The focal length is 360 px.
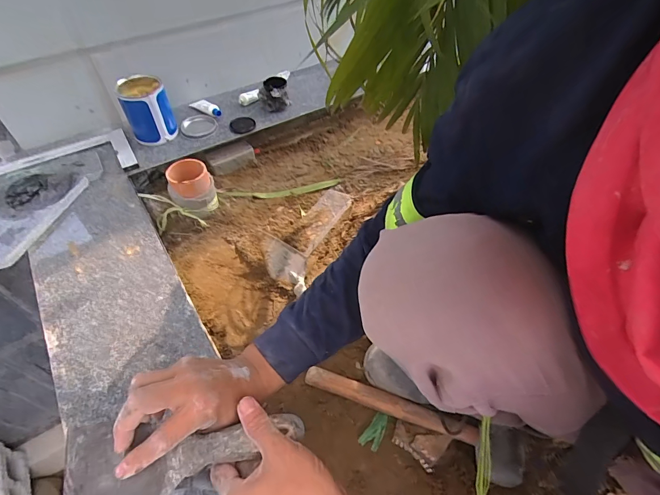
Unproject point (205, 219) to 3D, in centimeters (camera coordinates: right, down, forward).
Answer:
(-28.5, -6.3, 81.2)

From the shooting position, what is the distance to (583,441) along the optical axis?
29.5 cm

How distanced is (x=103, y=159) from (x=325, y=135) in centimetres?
58.7

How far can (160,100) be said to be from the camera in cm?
81.4

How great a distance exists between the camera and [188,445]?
1.010 feet

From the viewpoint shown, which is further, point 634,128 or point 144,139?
point 144,139

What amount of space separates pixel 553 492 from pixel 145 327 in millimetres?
663

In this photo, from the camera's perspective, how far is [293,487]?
27.1cm

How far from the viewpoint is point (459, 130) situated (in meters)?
0.232

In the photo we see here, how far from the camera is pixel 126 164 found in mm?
800

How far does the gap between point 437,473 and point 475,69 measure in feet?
1.751

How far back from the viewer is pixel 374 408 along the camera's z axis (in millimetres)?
568

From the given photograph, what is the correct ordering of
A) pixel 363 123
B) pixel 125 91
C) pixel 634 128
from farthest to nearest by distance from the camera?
pixel 363 123
pixel 125 91
pixel 634 128

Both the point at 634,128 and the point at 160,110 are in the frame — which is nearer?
the point at 634,128

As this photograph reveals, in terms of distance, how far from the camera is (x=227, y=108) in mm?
996

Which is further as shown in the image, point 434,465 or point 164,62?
point 164,62

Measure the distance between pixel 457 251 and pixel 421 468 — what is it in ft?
1.464

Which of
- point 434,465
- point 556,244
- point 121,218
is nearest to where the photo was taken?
point 556,244

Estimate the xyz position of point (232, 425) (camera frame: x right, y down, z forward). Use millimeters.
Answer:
(-91, 165, 327)

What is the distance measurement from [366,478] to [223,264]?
1.570 feet

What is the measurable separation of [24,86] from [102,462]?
2.759ft

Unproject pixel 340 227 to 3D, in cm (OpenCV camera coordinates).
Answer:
(2.3, -4.4, 80.6)

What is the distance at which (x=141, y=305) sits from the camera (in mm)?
588
